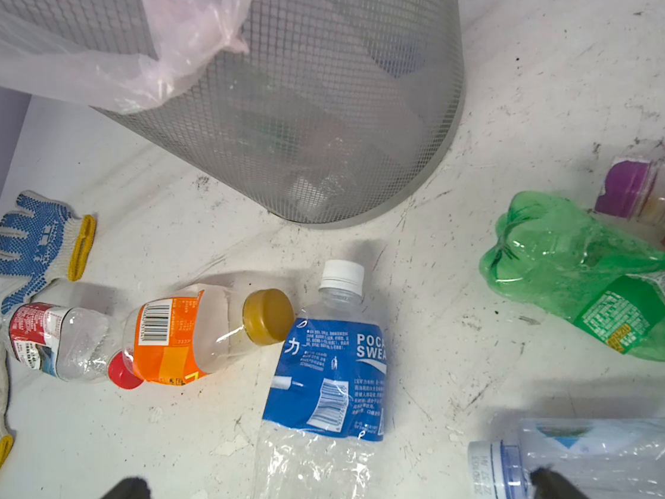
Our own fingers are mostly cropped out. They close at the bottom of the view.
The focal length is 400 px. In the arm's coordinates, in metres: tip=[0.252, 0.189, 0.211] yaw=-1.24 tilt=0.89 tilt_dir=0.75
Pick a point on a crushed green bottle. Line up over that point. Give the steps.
Crushed green bottle: at (624, 284)
Where the gripper would land: (467, 437)
Error right in the picture ≈ 0.095 m
Error up in the picture ≈ 0.075 m
Picture right, in the arm's axes = (cos(yaw), sin(yaw)) = (cos(-1.24), sin(-1.24)) = (0.325, -0.946)
Picture up, in the arm's axes = (-sin(yaw), cos(yaw)) = (0.946, 0.325)
Move = error right * picture right + error up * picture up = 0.095 * (0.325, -0.946) + 0.075 * (0.946, 0.325) = (0.102, -0.065) m
New position = tip + move = (0.252, 0.189) + (0.102, -0.065) = (0.354, 0.124) m
Distance to move = sqrt(0.102^2 + (-0.065)^2) = 0.121 m
Lined up before the move (within 0.02 m)? 0.121 >= 0.02, so no
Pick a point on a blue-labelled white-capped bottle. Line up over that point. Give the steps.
Blue-labelled white-capped bottle: at (328, 377)
Where the gripper would land: (467, 437)
Error right in the picture ≈ -0.076 m
Error up in the picture ≈ 0.035 m
Picture right, in the arm's axes = (cos(yaw), sin(yaw)) = (cos(-1.24), sin(-1.24)) = (0.325, -0.946)
Picture up, in the arm's axes = (-sin(yaw), cos(yaw)) = (0.946, 0.325)
Move = error right * picture right + error up * picture up = -0.076 * (0.325, -0.946) + 0.035 * (0.946, 0.325) = (0.008, 0.083) m
New position = tip + move = (0.252, 0.189) + (0.008, 0.083) = (0.260, 0.272) m
Distance to move = sqrt(0.008^2 + 0.083^2) = 0.083 m
Lined up before the move (within 0.02 m)? 0.083 >= 0.02, so no
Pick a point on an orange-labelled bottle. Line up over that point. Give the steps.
Orange-labelled bottle: at (173, 334)
Where the gripper would land: (467, 437)
Error right in the picture ≈ -0.235 m
Error up in the picture ≈ 0.075 m
Picture right, in the arm's axes = (cos(yaw), sin(yaw)) = (cos(-1.24), sin(-1.24)) = (0.325, -0.946)
Picture up, in the arm's axes = (-sin(yaw), cos(yaw)) = (0.946, 0.325)
Move = error right * picture right + error up * picture up = -0.235 * (0.325, -0.946) + 0.075 * (0.946, 0.325) = (-0.005, 0.247) m
New position = tip + move = (0.252, 0.189) + (-0.005, 0.247) = (0.247, 0.436) m
Distance to move = sqrt((-0.005)^2 + 0.247^2) = 0.247 m
Lined up before the move (within 0.02 m)? 0.247 >= 0.02, so no
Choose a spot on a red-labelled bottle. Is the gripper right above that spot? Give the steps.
Red-labelled bottle: at (49, 340)
Where the gripper would land: (467, 437)
Error right in the picture ≈ -0.382 m
Error up in the picture ≈ 0.078 m
Picture right, in the arm's axes = (cos(yaw), sin(yaw)) = (cos(-1.24), sin(-1.24)) = (0.325, -0.946)
Picture up, in the arm's axes = (-sin(yaw), cos(yaw)) = (0.946, 0.325)
Move = error right * picture right + error up * picture up = -0.382 * (0.325, -0.946) + 0.078 * (0.946, 0.325) = (-0.050, 0.387) m
New position = tip + move = (0.252, 0.189) + (-0.050, 0.387) = (0.202, 0.576) m
Distance to move = sqrt((-0.050)^2 + 0.387^2) = 0.390 m
Lined up (within 0.02 m)? 0.390 >= 0.02, so no
